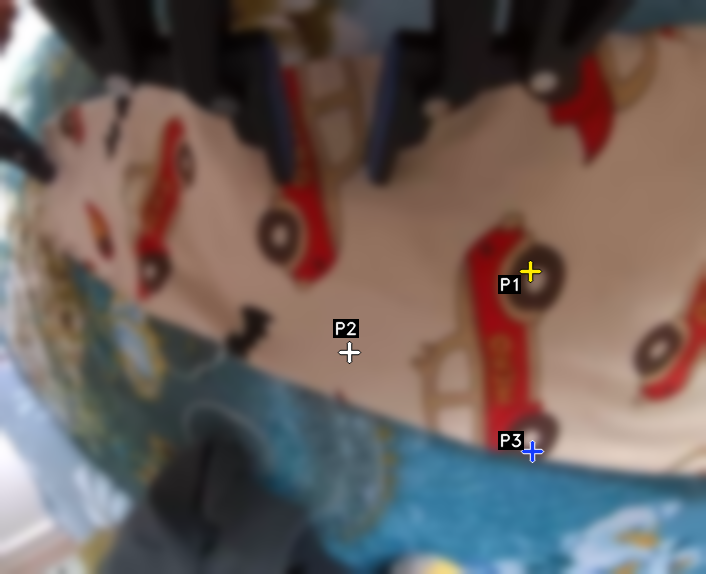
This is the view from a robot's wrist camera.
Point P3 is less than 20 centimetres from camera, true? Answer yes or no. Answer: Yes.
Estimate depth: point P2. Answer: About 14.1 centimetres.
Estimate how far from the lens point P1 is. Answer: Around 10.6 centimetres.
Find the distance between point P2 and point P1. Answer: I'd say 7.6 centimetres.
